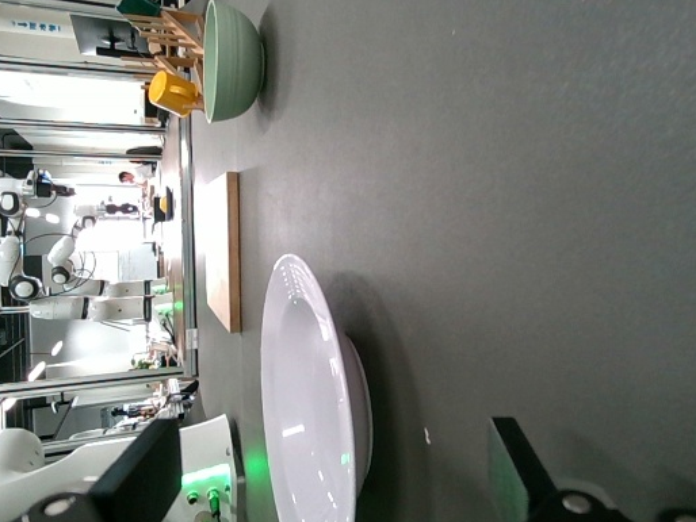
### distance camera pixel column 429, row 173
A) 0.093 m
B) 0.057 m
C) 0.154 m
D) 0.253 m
D) 0.253 m

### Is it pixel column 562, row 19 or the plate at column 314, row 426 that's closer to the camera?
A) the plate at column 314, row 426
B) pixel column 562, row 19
B) pixel column 562, row 19

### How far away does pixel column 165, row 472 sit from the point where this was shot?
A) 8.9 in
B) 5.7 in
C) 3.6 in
B) 5.7 in

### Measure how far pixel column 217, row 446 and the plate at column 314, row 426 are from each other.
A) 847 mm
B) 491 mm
B) 491 mm

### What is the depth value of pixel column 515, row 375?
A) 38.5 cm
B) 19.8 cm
B) 19.8 cm

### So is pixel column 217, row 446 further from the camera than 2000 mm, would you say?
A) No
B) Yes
A) No

